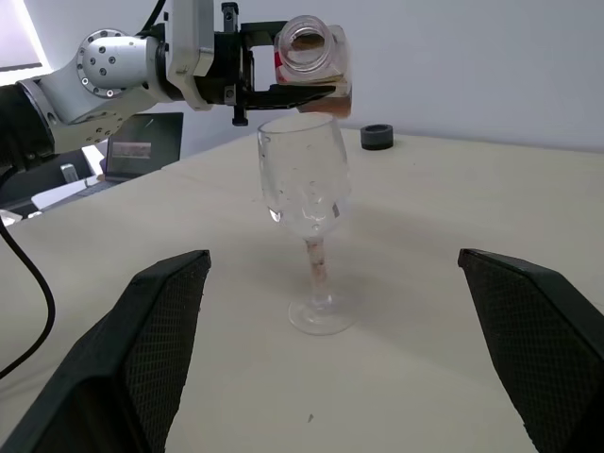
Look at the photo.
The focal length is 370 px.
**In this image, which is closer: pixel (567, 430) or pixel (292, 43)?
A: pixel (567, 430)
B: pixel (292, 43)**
A: pixel (567, 430)

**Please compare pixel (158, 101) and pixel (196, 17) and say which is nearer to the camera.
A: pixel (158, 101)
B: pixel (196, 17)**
B: pixel (196, 17)

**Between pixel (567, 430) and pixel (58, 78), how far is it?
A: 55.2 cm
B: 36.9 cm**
B: 36.9 cm

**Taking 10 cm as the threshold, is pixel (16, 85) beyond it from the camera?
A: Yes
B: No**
A: Yes

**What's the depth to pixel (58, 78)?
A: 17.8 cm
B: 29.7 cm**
B: 29.7 cm

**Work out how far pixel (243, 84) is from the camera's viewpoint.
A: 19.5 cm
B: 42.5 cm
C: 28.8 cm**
C: 28.8 cm

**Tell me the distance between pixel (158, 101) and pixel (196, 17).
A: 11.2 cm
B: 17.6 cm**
A: 11.2 cm

